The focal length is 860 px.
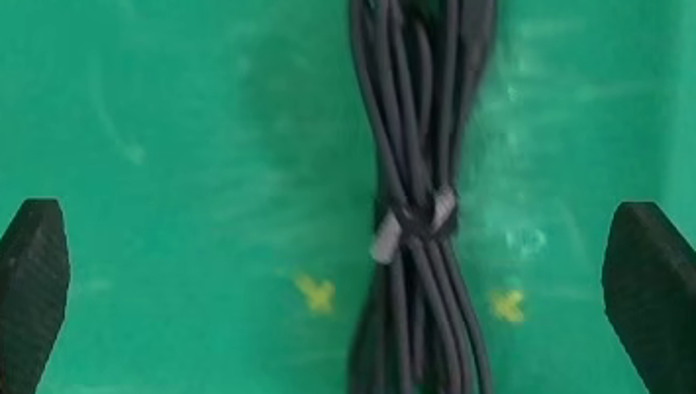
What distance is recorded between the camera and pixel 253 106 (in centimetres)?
30.3

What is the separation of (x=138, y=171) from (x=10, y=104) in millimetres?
56

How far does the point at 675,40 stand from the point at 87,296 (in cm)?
23.2

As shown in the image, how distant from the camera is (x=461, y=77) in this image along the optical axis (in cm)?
28.1

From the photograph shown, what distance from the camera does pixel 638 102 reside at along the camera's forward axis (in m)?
0.28

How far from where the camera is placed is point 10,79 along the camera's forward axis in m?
0.31

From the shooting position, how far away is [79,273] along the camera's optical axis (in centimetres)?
33.0

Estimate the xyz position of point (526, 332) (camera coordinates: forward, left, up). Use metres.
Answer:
(0.311, -0.063, -0.048)

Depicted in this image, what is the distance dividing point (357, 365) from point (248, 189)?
0.08 metres

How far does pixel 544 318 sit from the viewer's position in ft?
1.01

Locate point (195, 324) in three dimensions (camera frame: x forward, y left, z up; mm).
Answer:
(329, 60, -49)

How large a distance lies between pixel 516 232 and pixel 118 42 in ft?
0.52

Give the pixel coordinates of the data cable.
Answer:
(418, 208)

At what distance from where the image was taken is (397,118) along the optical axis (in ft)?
0.91

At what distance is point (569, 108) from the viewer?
0.29 metres
